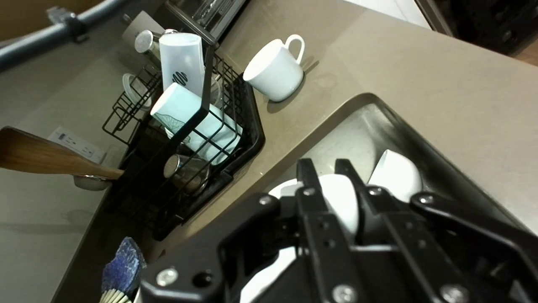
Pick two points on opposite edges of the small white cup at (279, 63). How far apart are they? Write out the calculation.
Physical size ≈ 9.2 cm
Edge pixels: (260, 49), (302, 80)
Size in the image = sqrt((302 - 260)^2 + (80 - 49)^2) = 52 px
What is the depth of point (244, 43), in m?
1.119
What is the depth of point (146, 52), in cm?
56.6
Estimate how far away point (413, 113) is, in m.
0.309
